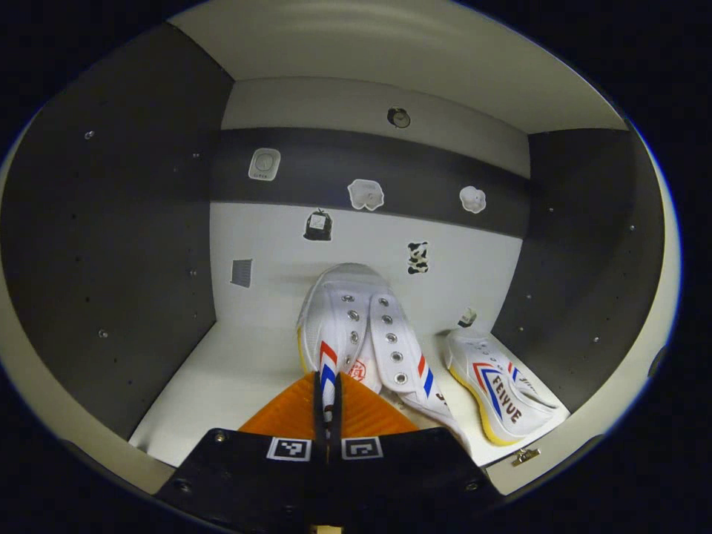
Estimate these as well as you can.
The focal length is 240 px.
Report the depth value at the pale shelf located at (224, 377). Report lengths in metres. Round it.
0.21 metres
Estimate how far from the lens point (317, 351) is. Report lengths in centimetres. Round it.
14 centimetres
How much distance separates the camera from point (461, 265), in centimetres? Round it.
34 centimetres
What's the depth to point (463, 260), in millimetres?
338 millimetres
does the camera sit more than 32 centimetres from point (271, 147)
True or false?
False
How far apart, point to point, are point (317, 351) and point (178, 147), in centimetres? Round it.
24 centimetres
